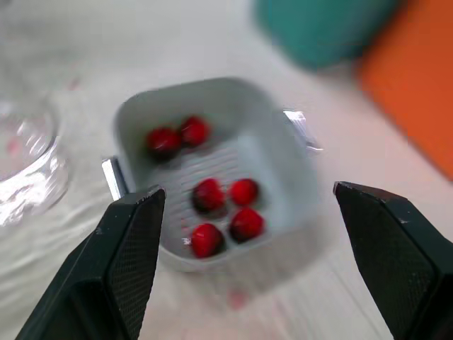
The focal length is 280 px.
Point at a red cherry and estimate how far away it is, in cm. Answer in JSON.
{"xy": [207, 236], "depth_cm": 20.8}
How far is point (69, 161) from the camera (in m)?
0.223
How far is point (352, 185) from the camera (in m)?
0.094
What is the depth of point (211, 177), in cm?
24.6
